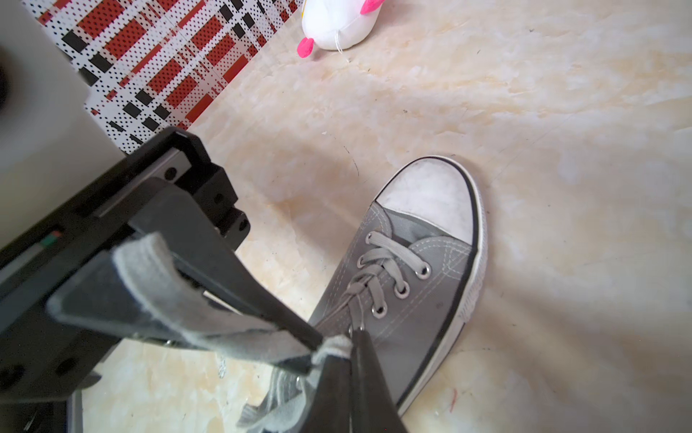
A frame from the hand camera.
- What's the straight distance from pixel x=367, y=332 over to pixel x=74, y=21 in inches?
- Roughly 23.6 inches.
- Is pixel x=372, y=87 nearer than 6 inches to the camera or not? Reply YES or NO.
- NO.
- How far away does pixel x=452, y=414 sit from the point where this was shot in inches?
- Roughly 5.5 inches.
- For pixel x=611, y=40 and pixel x=199, y=160, how much farther from the camera is the first in inches?
- Roughly 3.2 inches.
- Looking at this photo, is pixel x=74, y=21 farther from the camera than pixel x=367, y=332? Reply YES or NO.
- YES.
- For this image, determine the depth of pixel x=282, y=185. Measure in inches.
- Roughly 11.3 inches.
